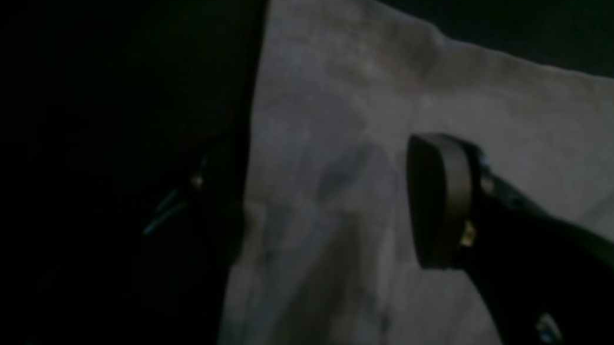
Question: Camera-to-surface at [506, 106] range in mm?
Answer: Its depth is about 132 millimeters.

Question: So how far is the surface at [293, 112] from the surface at [581, 14] in mm?
Answer: ~141 millimeters

Question: Give me the depth of the surface at [581, 14]. Answer in mm.
Answer: It's about 134 millimeters away.

